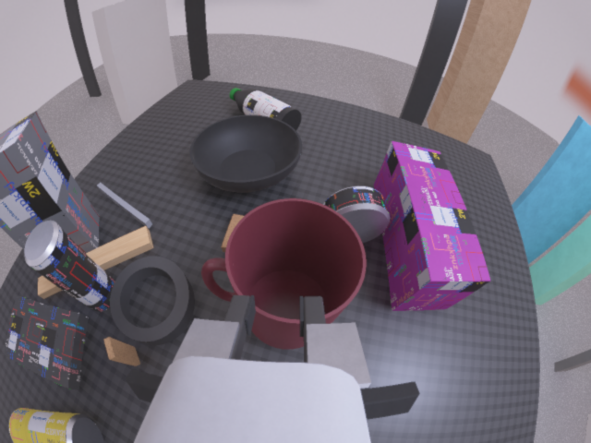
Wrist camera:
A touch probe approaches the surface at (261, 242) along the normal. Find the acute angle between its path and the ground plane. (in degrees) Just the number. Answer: 0
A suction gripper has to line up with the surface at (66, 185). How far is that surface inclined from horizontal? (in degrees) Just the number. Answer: 90
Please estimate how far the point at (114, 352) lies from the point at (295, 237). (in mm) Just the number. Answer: 218
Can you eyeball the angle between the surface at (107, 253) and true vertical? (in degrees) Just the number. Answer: 90
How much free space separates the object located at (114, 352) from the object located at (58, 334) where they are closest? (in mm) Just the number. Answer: 75
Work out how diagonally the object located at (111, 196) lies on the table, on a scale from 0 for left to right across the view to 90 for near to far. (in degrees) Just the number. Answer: 28
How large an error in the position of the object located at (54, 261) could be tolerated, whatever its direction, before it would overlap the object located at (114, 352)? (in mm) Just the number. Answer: 62
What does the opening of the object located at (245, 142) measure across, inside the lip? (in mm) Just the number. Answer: 168
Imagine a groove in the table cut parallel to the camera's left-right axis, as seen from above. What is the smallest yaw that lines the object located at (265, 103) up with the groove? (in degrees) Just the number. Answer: 44
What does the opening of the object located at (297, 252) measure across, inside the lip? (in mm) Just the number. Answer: 95
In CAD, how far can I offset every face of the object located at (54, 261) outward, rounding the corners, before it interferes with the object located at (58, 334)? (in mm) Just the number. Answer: 14
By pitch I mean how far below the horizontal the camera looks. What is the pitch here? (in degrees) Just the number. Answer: 53
